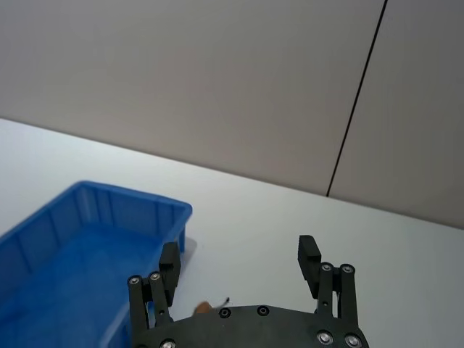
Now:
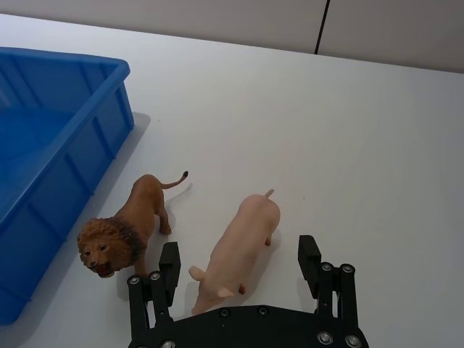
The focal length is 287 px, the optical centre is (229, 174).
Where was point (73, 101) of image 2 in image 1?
[142, 224]
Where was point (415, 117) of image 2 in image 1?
[410, 263]
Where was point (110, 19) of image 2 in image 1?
[167, 152]
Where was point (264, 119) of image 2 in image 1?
[288, 253]
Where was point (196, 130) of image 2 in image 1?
[233, 258]
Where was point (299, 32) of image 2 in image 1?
[315, 179]
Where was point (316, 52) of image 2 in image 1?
[327, 195]
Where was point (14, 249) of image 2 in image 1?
out of view
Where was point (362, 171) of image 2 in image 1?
[368, 309]
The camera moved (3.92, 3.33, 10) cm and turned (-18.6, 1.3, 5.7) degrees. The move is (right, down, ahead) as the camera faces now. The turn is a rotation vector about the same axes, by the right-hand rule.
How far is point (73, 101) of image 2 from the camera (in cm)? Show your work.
In image 1: (142, 224)
Lens distortion: small
With the camera's turn undone = (142, 224) rotated by (18.6, -1.3, -5.7) degrees = (136, 139)
Parallax in x = 136 - 73 = 63 px
Pixels from centre = 136 - 229 = -93 px
Depth = (focal length * move right - pixels from centre * move ahead) / parallax = (287 * 3.92 - (-93) * 10) / 63 = (1125.04 - (-930)) / 63 = 2055.04 / 63 = 32.6 cm
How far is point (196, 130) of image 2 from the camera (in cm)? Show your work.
In image 1: (233, 258)
Lens distortion: small
With the camera's turn undone = (233, 258) rotated by (18.6, -1.3, -5.7) degrees = (230, 162)
Parallax in x = 230 - 196 = 34 px
Pixels from centre = 230 - 229 = 1 px
Depth = (focal length * move right - pixels from centre * move ahead) / parallax = (287 * 3.92 - 1 * 10) / 34 = (1125.04 - 10) / 34 = 1115.04 / 34 = 32.8 cm
